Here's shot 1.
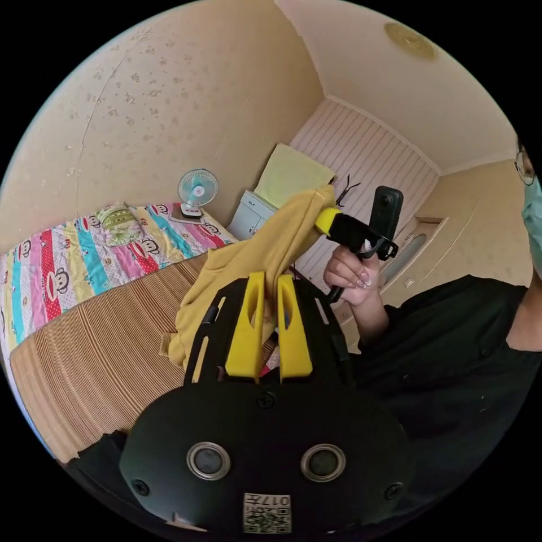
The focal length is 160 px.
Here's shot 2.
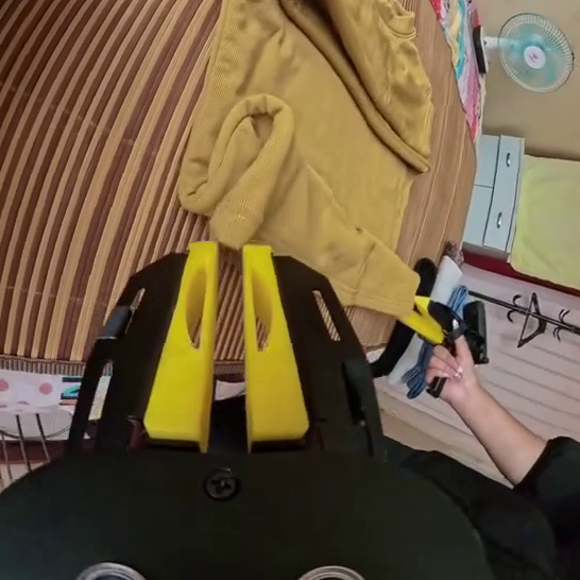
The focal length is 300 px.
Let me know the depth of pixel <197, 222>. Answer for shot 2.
Around 0.27 meters.
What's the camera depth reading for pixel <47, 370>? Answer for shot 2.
Around 0.20 meters.
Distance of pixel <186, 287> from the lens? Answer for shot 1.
Around 1.24 meters.
